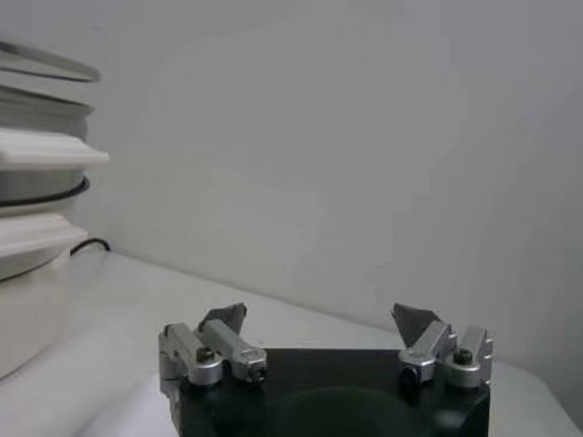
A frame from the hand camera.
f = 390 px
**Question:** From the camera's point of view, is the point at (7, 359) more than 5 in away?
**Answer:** yep

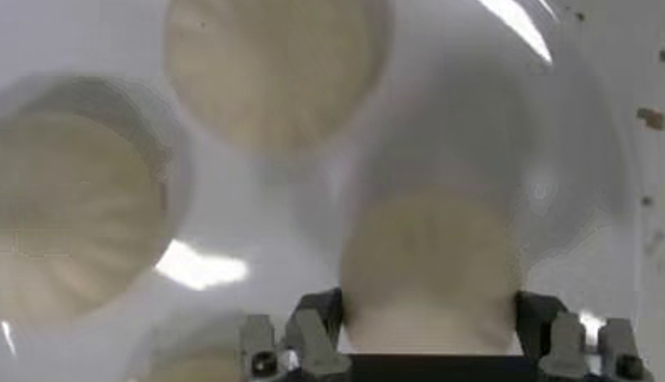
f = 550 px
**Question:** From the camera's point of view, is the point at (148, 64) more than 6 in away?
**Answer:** yep

